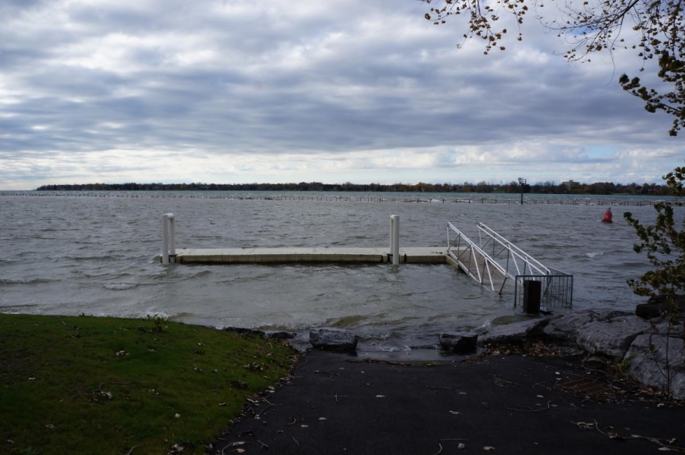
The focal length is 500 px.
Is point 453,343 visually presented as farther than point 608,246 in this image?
No

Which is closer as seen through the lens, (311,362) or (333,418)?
(333,418)

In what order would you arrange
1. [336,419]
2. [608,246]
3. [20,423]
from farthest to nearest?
[608,246]
[336,419]
[20,423]

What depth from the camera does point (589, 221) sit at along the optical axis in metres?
60.4

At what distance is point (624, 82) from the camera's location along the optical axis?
4.89 m

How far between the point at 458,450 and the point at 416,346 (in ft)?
17.7

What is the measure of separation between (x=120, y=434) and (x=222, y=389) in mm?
1720

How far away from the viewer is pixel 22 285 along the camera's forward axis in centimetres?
1702

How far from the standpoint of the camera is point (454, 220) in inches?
2379

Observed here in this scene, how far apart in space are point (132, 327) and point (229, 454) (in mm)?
3794

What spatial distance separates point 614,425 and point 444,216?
6290 cm

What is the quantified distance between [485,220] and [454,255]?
42406mm

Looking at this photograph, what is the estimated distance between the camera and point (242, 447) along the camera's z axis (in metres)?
4.82

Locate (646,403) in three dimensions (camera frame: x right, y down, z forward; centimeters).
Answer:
(379, 220, 627)

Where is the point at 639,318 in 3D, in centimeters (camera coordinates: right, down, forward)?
(563, 173, 954)

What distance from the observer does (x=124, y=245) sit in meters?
28.7

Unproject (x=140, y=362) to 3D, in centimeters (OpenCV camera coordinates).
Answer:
(-250, 167, 623)

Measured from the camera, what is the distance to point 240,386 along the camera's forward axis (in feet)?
20.9

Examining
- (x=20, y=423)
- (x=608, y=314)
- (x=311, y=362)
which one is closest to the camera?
(x=20, y=423)

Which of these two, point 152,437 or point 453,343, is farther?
point 453,343

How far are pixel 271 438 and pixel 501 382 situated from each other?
12.2 feet

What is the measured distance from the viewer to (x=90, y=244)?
1152 inches

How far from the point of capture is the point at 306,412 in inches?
229
